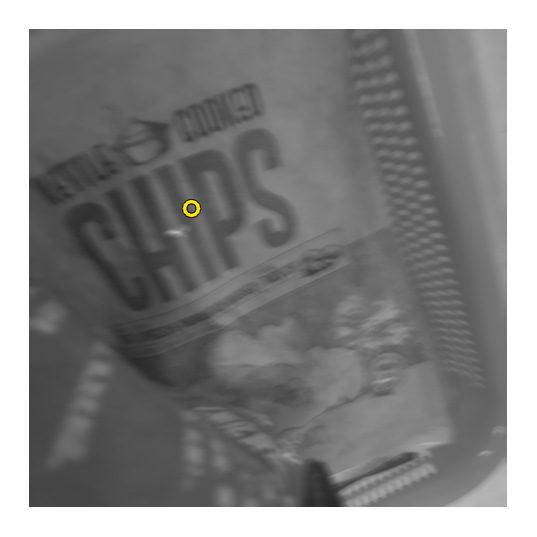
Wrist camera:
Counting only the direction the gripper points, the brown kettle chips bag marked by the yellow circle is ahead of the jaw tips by 3.3 inches.
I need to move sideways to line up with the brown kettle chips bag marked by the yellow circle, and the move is 1.9 inches left.
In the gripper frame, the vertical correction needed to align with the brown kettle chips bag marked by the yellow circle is 2.5 inches up.
